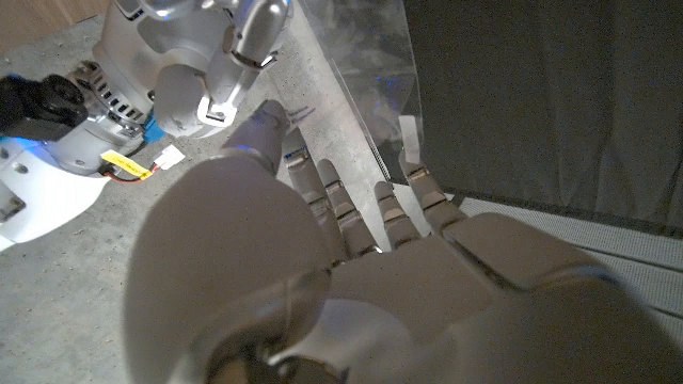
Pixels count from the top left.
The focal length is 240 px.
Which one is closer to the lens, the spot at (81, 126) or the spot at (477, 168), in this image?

spot at (81, 126)

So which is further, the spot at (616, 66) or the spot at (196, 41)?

spot at (616, 66)

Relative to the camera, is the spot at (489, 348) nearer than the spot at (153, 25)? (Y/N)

Y.

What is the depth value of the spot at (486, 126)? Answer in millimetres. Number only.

603

